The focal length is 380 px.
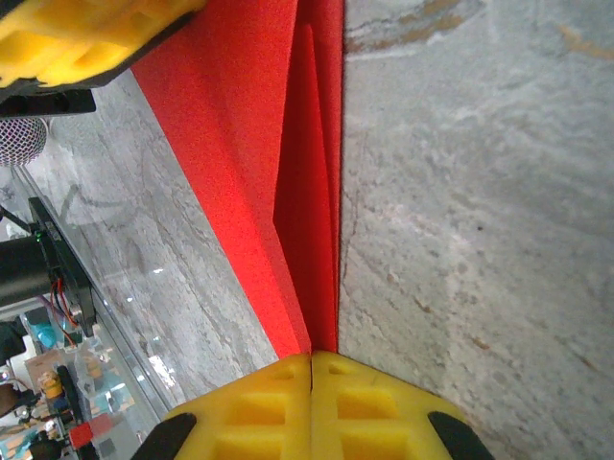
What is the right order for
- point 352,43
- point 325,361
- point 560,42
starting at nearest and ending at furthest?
1. point 560,42
2. point 352,43
3. point 325,361

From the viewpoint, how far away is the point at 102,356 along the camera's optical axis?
36.8 centimetres

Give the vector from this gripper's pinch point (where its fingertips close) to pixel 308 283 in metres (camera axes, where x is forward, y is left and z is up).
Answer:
(-0.006, 0.001, 0.023)

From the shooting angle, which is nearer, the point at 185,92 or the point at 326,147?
the point at 326,147

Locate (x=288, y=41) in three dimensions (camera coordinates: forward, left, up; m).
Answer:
(0.072, 0.004, 0.037)

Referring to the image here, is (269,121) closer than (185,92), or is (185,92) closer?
(269,121)

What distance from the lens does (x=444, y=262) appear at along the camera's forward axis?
2.43 inches

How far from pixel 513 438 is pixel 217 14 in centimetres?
10.3

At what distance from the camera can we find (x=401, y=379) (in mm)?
75

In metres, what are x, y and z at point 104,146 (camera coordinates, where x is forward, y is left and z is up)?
(0.189, 0.104, 0.043)

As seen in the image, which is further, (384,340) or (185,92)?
(185,92)

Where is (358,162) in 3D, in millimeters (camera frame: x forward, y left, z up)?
(70, -9, 13)

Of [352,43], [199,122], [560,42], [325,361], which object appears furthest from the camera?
[199,122]

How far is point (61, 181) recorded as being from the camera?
300 mm

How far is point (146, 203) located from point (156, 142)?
3.6 cm

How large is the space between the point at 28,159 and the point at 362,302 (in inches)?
12.17

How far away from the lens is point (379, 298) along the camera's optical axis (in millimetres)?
75

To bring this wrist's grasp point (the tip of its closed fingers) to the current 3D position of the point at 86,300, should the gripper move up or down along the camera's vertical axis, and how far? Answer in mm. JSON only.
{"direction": "down", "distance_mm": 28}

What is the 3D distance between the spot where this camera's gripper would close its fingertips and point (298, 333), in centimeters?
1.0

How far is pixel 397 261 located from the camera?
69 millimetres

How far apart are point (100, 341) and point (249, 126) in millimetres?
346

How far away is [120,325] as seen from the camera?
0.27 metres

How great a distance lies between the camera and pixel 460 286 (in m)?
0.06

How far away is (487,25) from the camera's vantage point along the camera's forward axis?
4.8 centimetres

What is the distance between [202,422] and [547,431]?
0.05 m

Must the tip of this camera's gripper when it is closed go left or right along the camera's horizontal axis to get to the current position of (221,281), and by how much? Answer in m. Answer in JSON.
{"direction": "left", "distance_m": 0.030}

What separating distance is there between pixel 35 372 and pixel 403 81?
932 millimetres
